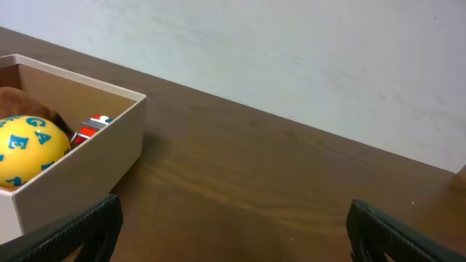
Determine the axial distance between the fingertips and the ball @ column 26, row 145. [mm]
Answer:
Approx. 93 mm.
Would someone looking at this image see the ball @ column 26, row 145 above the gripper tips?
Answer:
Yes.
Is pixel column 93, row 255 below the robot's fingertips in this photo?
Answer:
Yes.
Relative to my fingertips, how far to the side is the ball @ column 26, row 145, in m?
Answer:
I'd say 0.165 m left.
